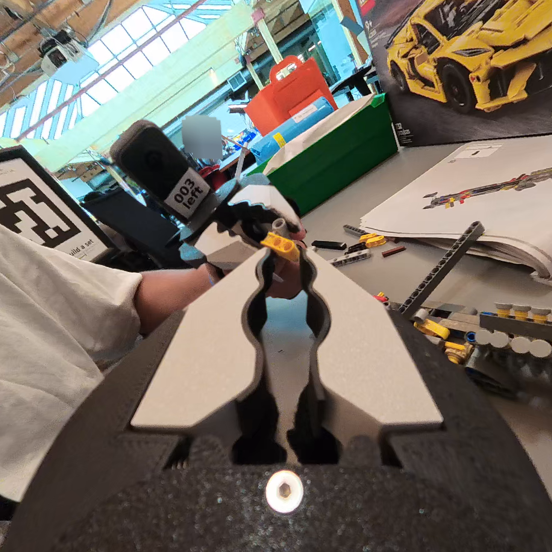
1. Depth estimate for the half-built model at <539, 348>, please.
5.0 inches
2. What is the true 3D distance from the spot at pixel <4, 499> to the half-built model at <539, 348>?
12.8 inches
3. How far into the scene is the open instruction book at <515, 211>, counting from the camera?
9.3 inches
4. Distance of the spot at pixel <262, 410> from the lens?
9.6 inches
5. the depth at the spot at pixel <476, 156>?
15.0 inches
